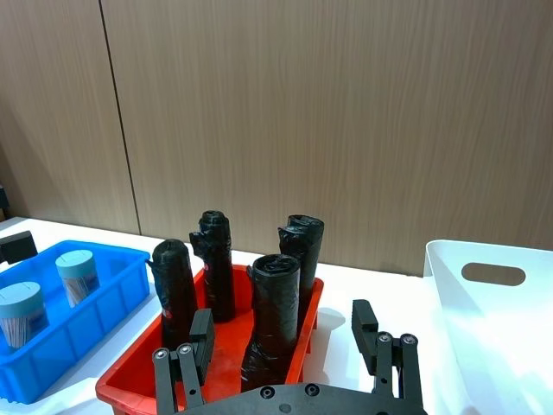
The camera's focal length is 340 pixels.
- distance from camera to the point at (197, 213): 70.5 cm
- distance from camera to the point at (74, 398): 37.9 cm
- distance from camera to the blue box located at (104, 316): 46.4 cm
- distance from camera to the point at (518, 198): 51.1 cm
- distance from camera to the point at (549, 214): 50.5 cm
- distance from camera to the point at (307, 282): 43.0 cm
